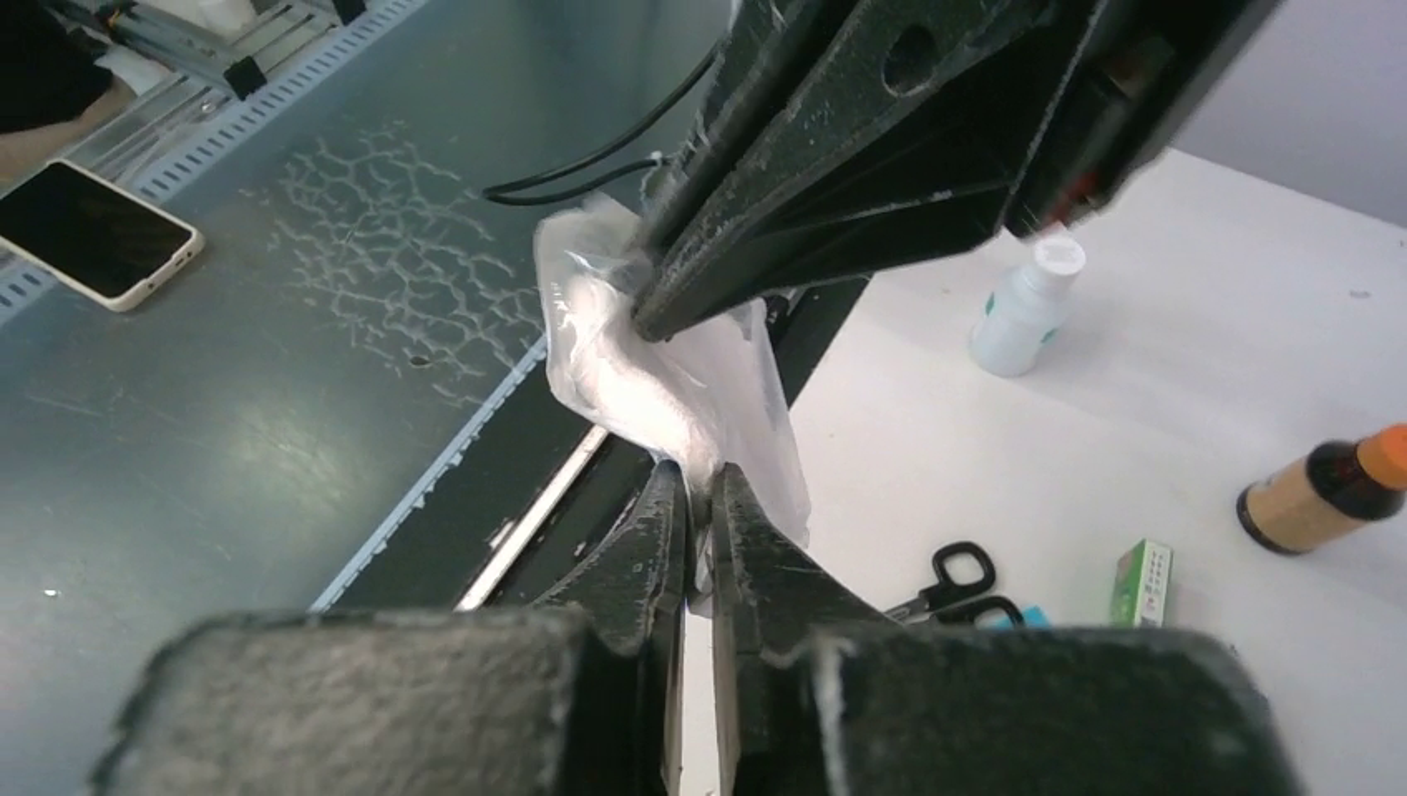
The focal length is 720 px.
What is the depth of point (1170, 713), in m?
0.03
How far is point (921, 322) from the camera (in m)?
0.49
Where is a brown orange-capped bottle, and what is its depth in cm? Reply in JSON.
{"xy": [1341, 490], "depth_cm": 35.4}
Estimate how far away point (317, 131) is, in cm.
58.6
